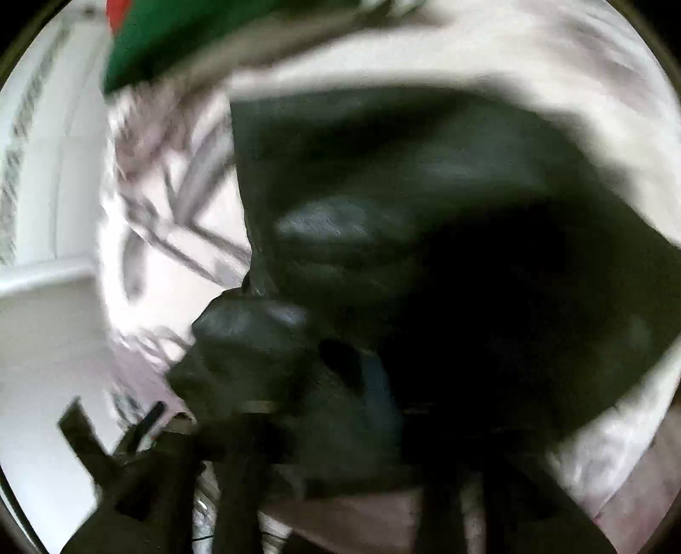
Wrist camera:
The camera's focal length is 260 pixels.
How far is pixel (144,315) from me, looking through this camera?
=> Depth: 439 mm.
